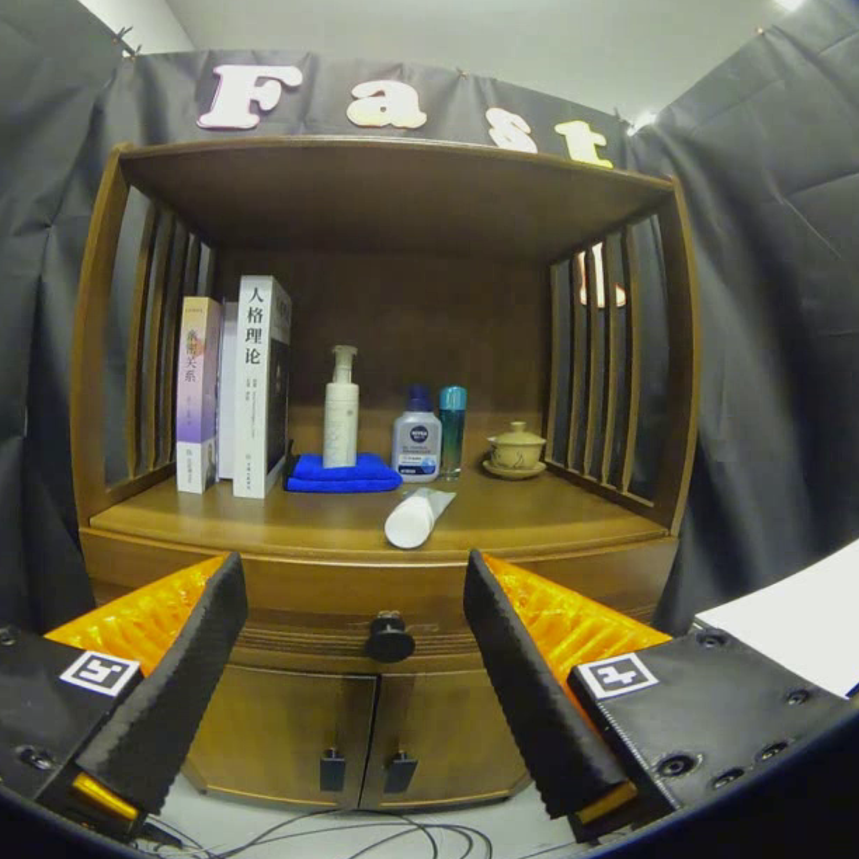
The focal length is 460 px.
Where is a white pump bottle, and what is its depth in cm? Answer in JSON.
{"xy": [341, 393], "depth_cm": 57.6}
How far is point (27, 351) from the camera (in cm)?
74.2
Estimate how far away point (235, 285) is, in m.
0.681
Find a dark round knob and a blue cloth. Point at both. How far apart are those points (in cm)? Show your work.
Dark round knob: at (392, 643), depth ≈ 29.1 cm
Blue cloth: at (367, 477), depth ≈ 51.9 cm
Offset in the image plane ≈ 9.9 cm
Depth offset = 51.9 - 29.1 = 22.8 cm
Straight-line distance = √(offset in the image plane² + depth offset²) = √(9.9² + 22.8²) = 24.9 cm
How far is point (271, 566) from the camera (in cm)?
31.9
